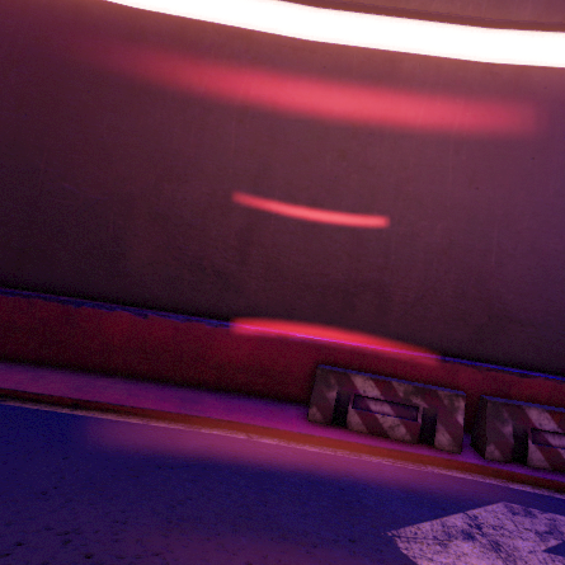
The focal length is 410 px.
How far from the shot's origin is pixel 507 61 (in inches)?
331

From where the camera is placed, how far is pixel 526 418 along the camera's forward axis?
617 centimetres

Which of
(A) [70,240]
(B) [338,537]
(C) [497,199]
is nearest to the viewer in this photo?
(B) [338,537]

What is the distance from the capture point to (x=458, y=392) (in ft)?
21.1

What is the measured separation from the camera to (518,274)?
7.83 metres

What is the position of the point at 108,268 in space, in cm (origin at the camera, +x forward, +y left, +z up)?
(881, 354, 31)

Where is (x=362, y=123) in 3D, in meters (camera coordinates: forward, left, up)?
(8.51, -1.76, 3.44)

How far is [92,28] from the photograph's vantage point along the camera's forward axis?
885 centimetres

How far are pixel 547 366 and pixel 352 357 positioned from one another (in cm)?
390

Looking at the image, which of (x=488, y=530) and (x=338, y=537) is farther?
(x=488, y=530)

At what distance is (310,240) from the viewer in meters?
8.57

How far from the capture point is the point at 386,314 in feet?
27.2

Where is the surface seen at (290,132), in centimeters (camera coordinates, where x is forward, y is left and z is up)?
(871, -20, 326)

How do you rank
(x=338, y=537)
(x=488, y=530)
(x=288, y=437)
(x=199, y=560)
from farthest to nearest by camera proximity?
(x=288, y=437) → (x=488, y=530) → (x=338, y=537) → (x=199, y=560)

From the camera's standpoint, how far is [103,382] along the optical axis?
754cm

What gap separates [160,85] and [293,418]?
734 cm

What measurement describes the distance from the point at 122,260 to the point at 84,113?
126 inches

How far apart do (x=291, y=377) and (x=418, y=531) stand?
13.2ft

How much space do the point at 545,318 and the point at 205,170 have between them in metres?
7.63

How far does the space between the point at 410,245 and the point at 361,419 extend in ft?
12.2

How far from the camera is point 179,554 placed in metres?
3.46

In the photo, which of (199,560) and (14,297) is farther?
(14,297)
